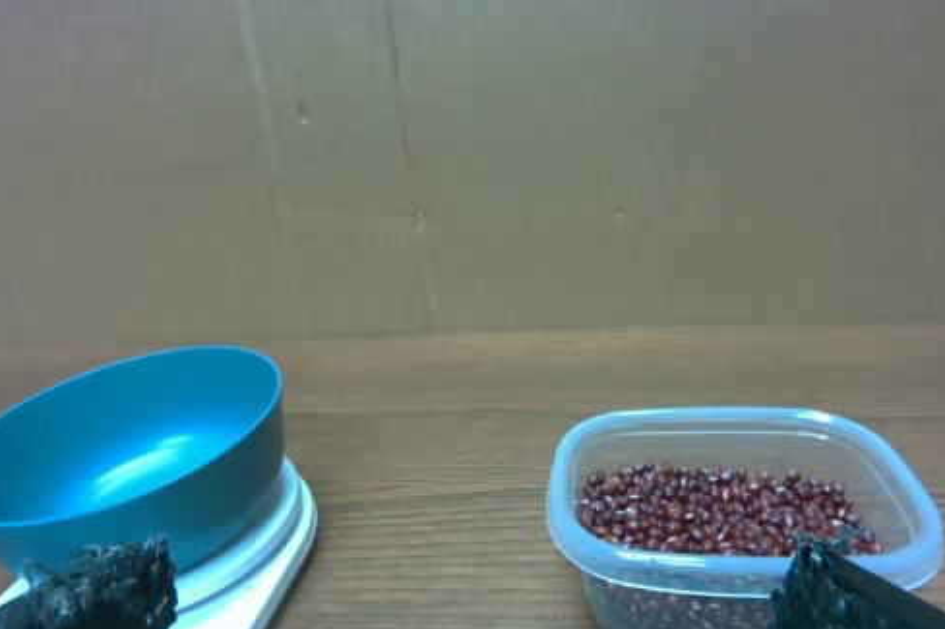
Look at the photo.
Question: Suppose a toy car drives from the white scale located at (248,571) straight to the photo's left side. Does it have to cross the middle of the photo?
(A) yes
(B) no
Answer: B

Question: Would a gripper entering from the left border of the photo reach the glossy blue bowl located at (115,457) sooner than one entering from the right border?
(A) no
(B) yes
Answer: B

